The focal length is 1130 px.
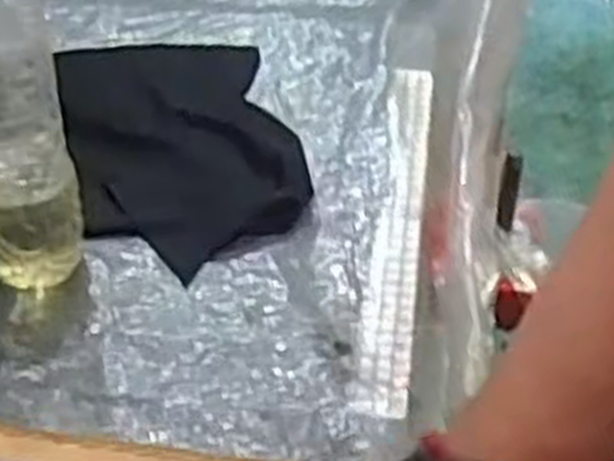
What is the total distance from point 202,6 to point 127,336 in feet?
1.219

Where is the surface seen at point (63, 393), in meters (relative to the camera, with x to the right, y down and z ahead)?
(-0.139, 0.093, 0.641)

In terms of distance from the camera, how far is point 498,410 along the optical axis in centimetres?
40.1

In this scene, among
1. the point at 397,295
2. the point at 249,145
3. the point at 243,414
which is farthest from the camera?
the point at 249,145

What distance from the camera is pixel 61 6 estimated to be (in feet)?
3.089

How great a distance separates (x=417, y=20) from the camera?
906 millimetres

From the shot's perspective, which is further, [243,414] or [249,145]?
[249,145]

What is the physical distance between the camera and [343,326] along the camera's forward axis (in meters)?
0.675

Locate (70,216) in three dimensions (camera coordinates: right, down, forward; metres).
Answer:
(-0.143, -0.008, 0.675)

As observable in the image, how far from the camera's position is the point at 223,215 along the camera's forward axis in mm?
739

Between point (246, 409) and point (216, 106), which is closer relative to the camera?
point (246, 409)

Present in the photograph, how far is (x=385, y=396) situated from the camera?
63.9cm

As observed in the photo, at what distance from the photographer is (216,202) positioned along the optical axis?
0.748 m

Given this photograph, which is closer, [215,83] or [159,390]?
[159,390]

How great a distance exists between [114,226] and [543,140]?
1.593m

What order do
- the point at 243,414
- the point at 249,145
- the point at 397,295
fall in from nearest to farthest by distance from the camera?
1. the point at 243,414
2. the point at 397,295
3. the point at 249,145

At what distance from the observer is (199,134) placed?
80.8cm

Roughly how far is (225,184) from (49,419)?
0.696ft

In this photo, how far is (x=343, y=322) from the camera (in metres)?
0.678

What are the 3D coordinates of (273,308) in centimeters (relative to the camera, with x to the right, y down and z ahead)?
(-2.0, 4.7, 68.7)

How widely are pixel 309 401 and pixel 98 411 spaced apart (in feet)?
0.386

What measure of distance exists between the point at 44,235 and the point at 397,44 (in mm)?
345

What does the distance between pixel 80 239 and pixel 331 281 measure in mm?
161
